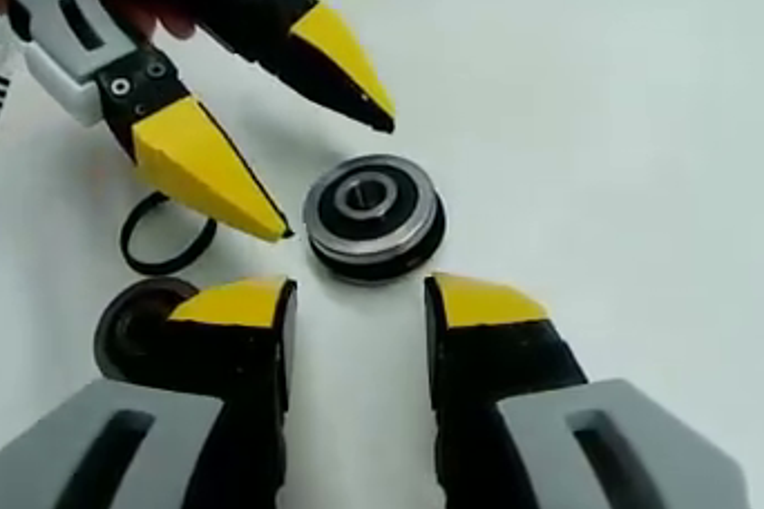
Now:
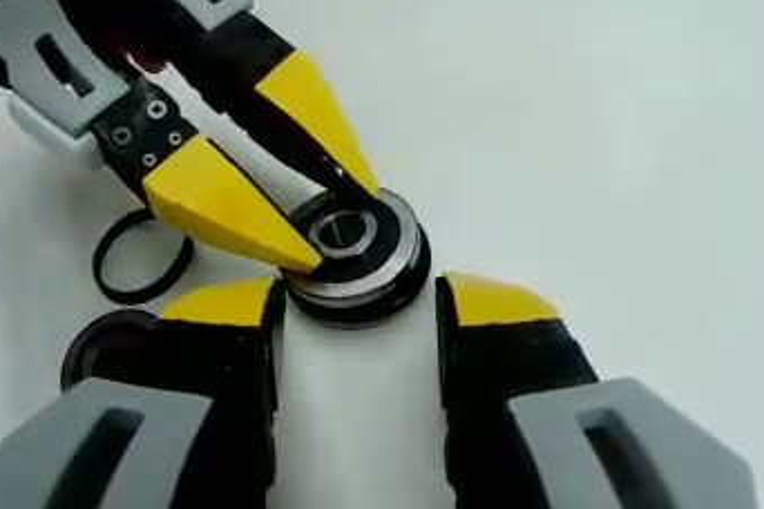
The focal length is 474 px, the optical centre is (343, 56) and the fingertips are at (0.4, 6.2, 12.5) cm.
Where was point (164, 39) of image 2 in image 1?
out of view
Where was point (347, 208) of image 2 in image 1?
[370, 172]
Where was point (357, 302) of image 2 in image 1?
[375, 259]
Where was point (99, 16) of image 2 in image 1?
out of view
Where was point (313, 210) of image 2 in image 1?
[339, 176]
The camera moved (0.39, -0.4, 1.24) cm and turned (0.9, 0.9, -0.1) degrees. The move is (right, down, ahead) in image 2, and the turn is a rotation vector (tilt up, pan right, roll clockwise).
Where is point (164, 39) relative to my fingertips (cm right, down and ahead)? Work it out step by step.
Same point in image 1: out of view, so can't triangulate
Estimated depth ≈ 15.2 cm
Right of the camera ≈ -6.1 cm
Down from the camera ≈ -0.6 cm
Offset = (right, down, depth) − fingertips = (-6.1, -0.6, 15.2) − (0.4, 6.2, 12.5) = (-6.5, -6.8, 2.7) cm
Is that point where the fingertips would close? no
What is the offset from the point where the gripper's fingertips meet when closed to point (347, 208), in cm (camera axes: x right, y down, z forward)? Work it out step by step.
Same point in image 1: (370, 172)
Lens distortion: too large to triangulate
Estimated depth ≈ 13.2 cm
Right of the camera ≈ 0.1 cm
Down from the camera ≈ 4.4 cm
Offset = (right, down, depth) − fingertips = (0.1, 4.4, 13.2) − (0.4, 6.2, 12.5) = (-0.3, -1.8, 0.7) cm
Is that point where the fingertips would close? maybe
